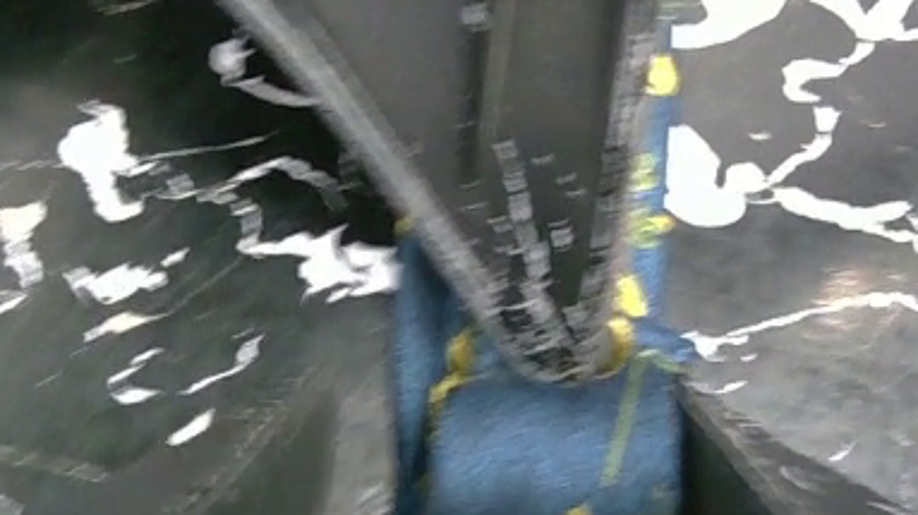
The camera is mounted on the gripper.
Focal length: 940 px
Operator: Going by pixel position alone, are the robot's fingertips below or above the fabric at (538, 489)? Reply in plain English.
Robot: The robot's fingertips appear above the fabric at (538, 489) in the picture.
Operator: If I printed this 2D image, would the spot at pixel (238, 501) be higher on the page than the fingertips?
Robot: No.
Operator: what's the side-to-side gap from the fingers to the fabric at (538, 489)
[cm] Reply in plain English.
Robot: Estimate: 0.6 centimetres to the right.
